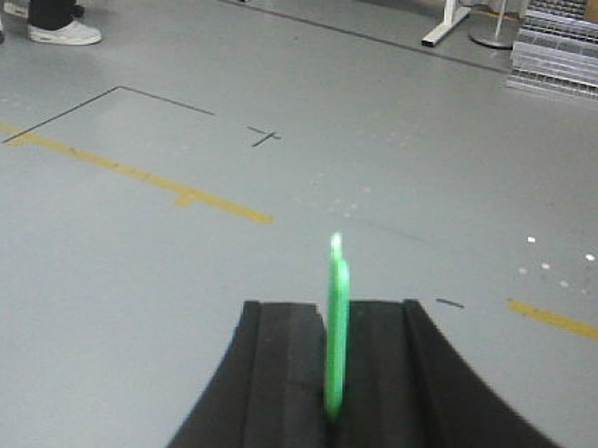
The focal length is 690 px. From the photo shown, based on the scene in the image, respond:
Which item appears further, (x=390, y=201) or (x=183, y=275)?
(x=390, y=201)

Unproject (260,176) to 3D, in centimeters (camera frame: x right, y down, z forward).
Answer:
(-11.7, -14.7, 211.7)

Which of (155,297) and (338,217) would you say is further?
(338,217)

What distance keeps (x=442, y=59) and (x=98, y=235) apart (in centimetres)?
186.8

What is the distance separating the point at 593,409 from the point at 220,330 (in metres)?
0.806

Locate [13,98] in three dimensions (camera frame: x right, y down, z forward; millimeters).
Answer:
(-995, -442, 2438)

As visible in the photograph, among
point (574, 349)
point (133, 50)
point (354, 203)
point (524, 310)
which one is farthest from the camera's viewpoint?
point (133, 50)

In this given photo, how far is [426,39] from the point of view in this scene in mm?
3196

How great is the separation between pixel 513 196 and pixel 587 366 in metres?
0.703

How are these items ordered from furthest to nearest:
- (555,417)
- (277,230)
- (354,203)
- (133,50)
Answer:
(133,50), (354,203), (277,230), (555,417)

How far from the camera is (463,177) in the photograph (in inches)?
86.40

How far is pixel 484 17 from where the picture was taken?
3621mm

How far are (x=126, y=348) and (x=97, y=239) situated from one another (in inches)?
15.98

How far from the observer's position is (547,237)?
194.7 cm

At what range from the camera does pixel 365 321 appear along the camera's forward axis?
0.387 ft

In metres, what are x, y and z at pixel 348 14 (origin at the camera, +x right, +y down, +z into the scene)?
(0.258, -1.091, 3.500)

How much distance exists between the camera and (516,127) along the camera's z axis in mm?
2530

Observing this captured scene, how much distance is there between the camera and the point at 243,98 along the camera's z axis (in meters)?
2.577

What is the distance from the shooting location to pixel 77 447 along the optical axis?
1306 mm

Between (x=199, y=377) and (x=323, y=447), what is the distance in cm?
139.2

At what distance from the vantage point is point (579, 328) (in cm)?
164.4

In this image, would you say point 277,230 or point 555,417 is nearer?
point 555,417

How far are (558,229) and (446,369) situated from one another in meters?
2.016
